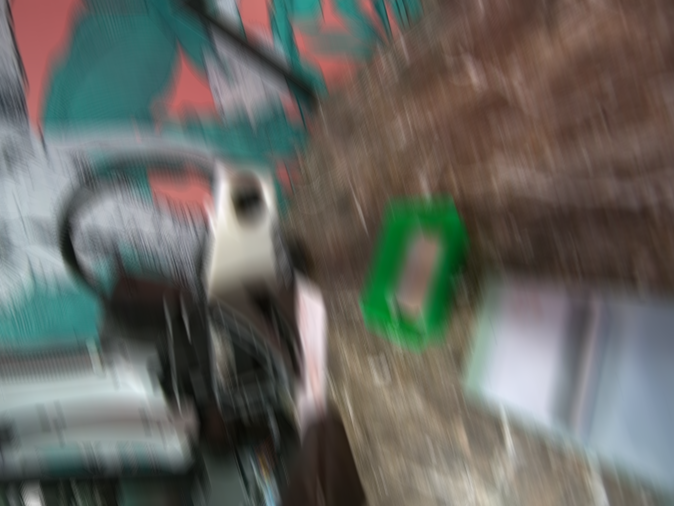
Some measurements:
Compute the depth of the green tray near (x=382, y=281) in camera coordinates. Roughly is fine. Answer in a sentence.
The camera is separated from the green tray near (x=382, y=281) by 36 cm.

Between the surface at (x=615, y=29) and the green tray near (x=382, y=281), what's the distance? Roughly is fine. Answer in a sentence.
The vector from the surface at (x=615, y=29) to the green tray near (x=382, y=281) has a length of 29 cm.

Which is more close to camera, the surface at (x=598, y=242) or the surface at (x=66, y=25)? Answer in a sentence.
Looking at the surface at (x=598, y=242) and the surface at (x=66, y=25), the camera sits closer to the surface at (x=598, y=242).

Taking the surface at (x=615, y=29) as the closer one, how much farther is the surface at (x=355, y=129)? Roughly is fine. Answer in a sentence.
Measured from the camera, the surface at (x=355, y=129) sits behind the surface at (x=615, y=29) by 31 cm.

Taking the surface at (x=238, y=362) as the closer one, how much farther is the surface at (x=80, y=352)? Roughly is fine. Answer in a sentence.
The front-to-back separation from the surface at (x=238, y=362) back to the surface at (x=80, y=352) is 10 cm.

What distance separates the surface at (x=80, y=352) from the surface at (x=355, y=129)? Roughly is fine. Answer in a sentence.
The Euclidean distance from the surface at (x=80, y=352) to the surface at (x=355, y=129) measures 54 cm.

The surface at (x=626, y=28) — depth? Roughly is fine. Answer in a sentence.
The surface at (x=626, y=28) appears at a camera distance of 26 cm.

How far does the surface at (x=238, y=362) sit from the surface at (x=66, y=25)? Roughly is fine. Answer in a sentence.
The surface at (x=66, y=25) and the surface at (x=238, y=362) sit about 79 cm from each other.

